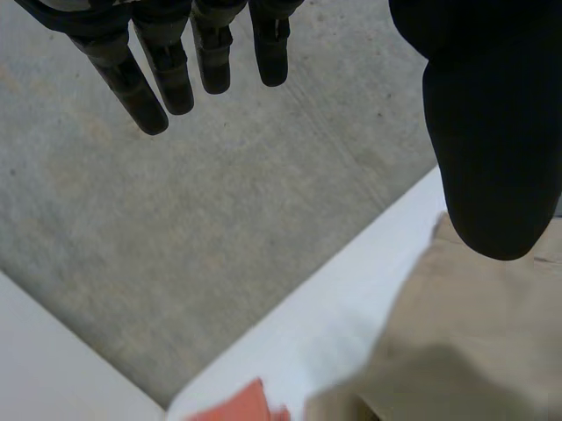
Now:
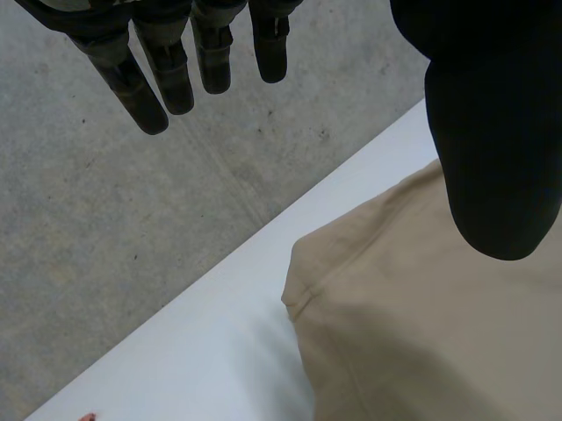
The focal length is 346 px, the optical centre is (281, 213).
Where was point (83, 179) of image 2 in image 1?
[227, 176]
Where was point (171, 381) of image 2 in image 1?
[329, 355]
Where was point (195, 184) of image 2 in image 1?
[321, 173]
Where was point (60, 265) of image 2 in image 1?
[213, 252]
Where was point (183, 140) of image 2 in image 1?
[309, 132]
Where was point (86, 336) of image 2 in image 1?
[236, 312]
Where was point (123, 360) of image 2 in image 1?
[272, 334]
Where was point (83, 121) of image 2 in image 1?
[225, 124]
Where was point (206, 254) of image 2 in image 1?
[333, 238]
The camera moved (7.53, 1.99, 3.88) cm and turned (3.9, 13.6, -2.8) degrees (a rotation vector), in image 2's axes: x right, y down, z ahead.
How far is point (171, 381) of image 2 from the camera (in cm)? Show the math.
Match in image 1: (329, 355)
Lens distortion: small
Corrected for the turn = (329, 355) rotated by (-3.9, -13.6, 2.8) degrees = (239, 383)
Shift in x = 239 − 171 = 68 px
Pixels from centre = 239 − 281 = -42 px
Depth = (focal length × move right − pixels from centre × move ahead) / shift = (346 × 7.53 − (-42) × 3.88) / 68 = (2605.38 − (-162.96)) / 68 = 2768.34 / 68 = 40.7 cm
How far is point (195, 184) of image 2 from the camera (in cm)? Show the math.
Match in image 1: (321, 173)
Lens distortion: small
Corrected for the turn = (321, 173) rotated by (-3.9, -13.6, 2.8) degrees = (240, 197)
Shift in x = 240 − 195 = 45 px
Pixels from centre = 240 − 281 = -41 px
Depth = (focal length × move right − pixels from centre × move ahead) / shift = (346 × 7.53 − (-41) × 3.88) / 45 = (2605.38 − (-159.08)) / 45 = 2764.46 / 45 = 61.4 cm
